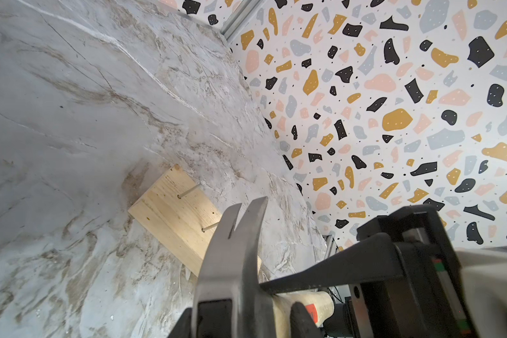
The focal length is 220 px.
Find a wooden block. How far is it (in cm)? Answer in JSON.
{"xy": [162, 212], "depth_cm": 24.8}
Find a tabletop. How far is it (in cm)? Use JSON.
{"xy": [49, 169], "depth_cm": 21.5}
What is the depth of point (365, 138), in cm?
62.2
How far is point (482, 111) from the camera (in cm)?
50.5
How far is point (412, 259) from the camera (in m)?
0.102
